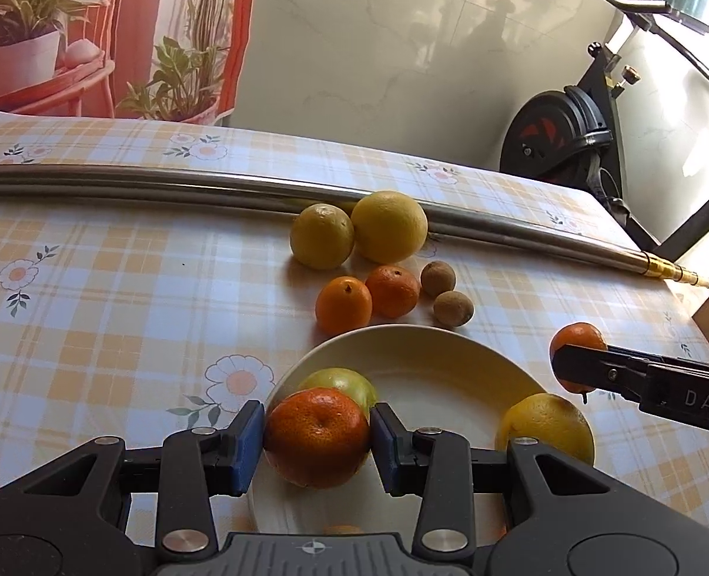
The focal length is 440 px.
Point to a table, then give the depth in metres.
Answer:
(29, 334), 0.210 metres

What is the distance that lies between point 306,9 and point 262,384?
1.282 m

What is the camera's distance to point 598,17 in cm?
126.8

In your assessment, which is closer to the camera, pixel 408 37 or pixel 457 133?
pixel 408 37

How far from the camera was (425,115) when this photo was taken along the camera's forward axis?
4.853ft

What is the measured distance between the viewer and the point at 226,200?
0.334 m

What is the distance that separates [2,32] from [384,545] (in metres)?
0.745

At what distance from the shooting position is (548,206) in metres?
0.550

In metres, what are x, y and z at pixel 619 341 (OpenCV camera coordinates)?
(0.262, 0.048, 0.372)

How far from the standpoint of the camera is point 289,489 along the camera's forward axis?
0.189 m

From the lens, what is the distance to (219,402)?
0.223m

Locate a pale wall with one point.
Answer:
(411, 28)

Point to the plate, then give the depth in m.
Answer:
[441, 357], 0.268 m

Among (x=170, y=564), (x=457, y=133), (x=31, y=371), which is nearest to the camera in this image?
(x=170, y=564)

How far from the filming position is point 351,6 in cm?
116.4

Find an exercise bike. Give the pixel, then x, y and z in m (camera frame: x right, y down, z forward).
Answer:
[569, 140], at (0.643, -0.439, 1.137)

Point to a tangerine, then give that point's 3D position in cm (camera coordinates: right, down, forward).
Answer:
(317, 436), at (-1.1, 4.5, 12.6)

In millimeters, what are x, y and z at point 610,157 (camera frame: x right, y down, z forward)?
(709, -361, 1022)

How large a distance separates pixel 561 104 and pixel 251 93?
0.979m

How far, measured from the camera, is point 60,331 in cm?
22.0

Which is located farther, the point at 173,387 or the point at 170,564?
the point at 173,387

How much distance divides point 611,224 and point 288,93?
1.091 metres
